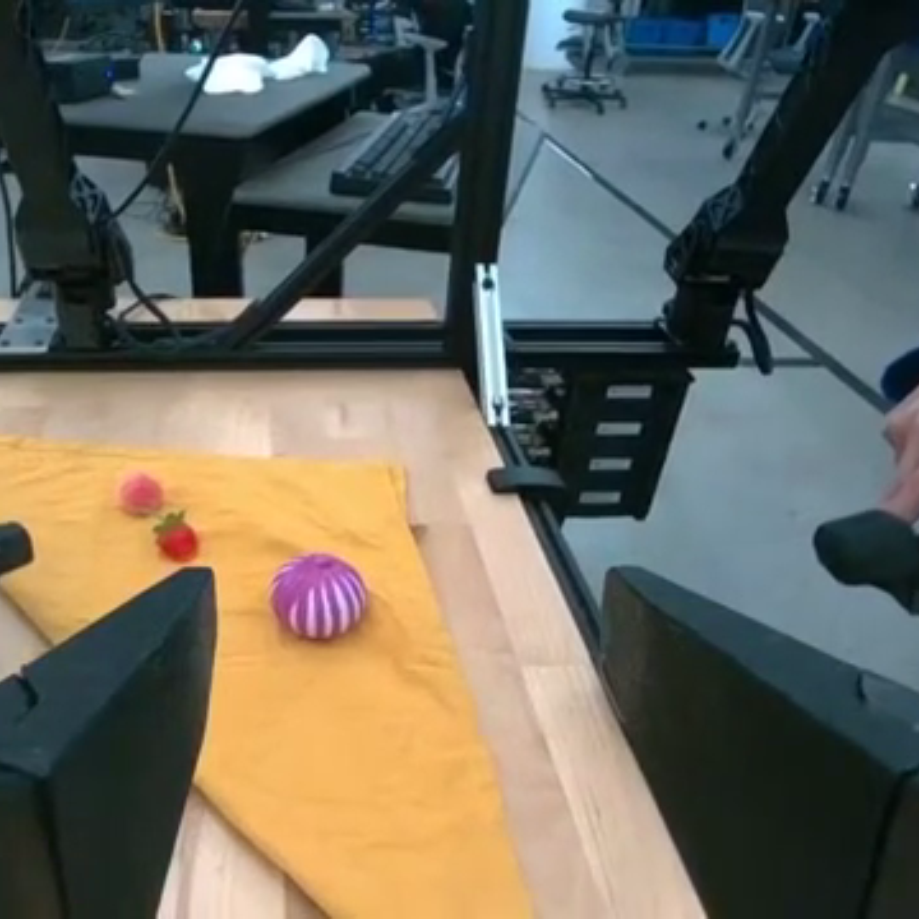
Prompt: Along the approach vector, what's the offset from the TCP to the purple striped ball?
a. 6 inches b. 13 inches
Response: b

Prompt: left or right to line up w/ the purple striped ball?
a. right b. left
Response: b

